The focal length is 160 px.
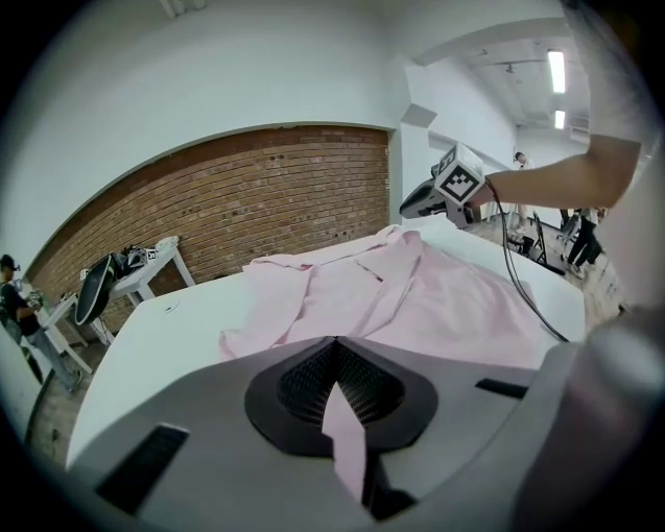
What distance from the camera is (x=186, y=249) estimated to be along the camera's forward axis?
101.8 cm

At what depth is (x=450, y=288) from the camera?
0.788ft

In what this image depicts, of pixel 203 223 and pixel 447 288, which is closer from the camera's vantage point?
pixel 447 288

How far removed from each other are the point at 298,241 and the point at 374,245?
1.071 metres

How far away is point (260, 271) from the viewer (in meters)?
0.378

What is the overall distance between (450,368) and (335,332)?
169mm

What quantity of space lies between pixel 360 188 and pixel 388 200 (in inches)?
15.38

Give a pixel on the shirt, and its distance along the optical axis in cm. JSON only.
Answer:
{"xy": [418, 301], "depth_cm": 22.9}

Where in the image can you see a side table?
[156,267]

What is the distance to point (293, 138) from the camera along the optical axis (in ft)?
3.287

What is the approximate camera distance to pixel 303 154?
3.574 feet

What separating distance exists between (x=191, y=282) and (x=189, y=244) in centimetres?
33.1

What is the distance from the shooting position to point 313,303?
26.9 cm

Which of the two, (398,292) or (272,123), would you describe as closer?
(398,292)

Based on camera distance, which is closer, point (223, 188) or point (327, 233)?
point (223, 188)

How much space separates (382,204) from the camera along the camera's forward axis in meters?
1.580

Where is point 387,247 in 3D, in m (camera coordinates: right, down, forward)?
(0.154, -0.050, 0.422)

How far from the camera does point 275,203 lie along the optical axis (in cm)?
118.0

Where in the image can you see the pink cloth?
(343,436)

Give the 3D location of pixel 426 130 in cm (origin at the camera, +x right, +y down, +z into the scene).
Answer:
(96.7, -138.5, 116.1)
